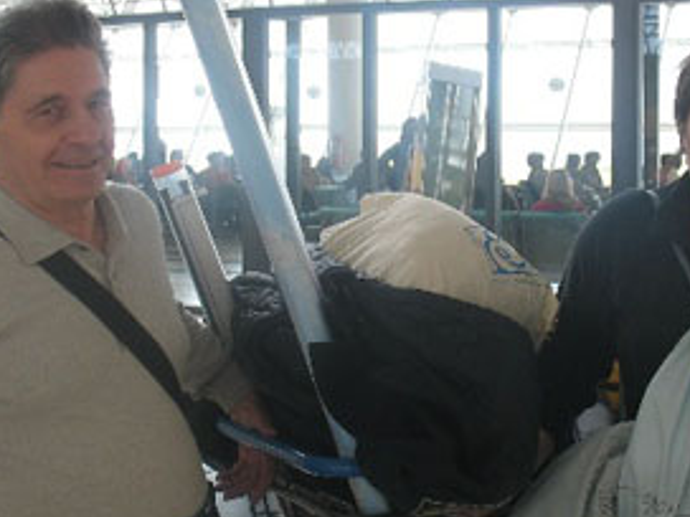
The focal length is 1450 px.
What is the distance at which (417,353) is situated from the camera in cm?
171

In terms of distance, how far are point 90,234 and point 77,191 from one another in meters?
0.09

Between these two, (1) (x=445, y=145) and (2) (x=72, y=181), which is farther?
(1) (x=445, y=145)

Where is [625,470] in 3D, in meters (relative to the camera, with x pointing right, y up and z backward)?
(0.36, -0.27, -1.83)

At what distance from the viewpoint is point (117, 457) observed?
1755mm

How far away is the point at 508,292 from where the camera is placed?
183 centimetres

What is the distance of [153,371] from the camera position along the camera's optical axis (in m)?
1.78

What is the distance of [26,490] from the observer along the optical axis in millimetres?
1718

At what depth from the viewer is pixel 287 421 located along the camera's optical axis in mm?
1906

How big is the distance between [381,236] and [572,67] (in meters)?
12.6

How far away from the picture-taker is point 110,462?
5.74ft

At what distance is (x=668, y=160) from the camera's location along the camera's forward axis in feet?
33.0

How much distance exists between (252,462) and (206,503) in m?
0.14

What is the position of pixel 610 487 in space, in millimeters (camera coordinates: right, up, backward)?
(339, -294, -1841)

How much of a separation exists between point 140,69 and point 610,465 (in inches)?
475

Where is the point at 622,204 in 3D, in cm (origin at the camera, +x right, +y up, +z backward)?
(40, 8, -208)

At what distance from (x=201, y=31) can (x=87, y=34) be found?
0.51 ft

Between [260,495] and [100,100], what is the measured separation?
648 millimetres

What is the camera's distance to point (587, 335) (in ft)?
6.73

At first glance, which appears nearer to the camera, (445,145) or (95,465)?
(95,465)
